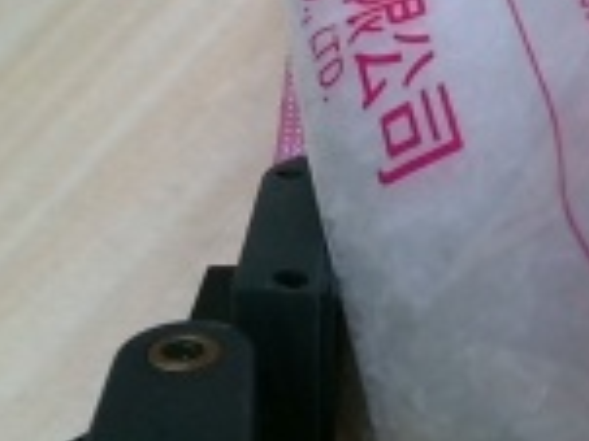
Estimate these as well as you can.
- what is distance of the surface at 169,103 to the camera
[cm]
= 17.1
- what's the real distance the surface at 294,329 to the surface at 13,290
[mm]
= 93
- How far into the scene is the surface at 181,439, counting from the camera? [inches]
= 2.5
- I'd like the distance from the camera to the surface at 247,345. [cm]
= 7.5
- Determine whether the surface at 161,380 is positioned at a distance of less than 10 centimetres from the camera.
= yes
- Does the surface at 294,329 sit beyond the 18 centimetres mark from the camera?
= no
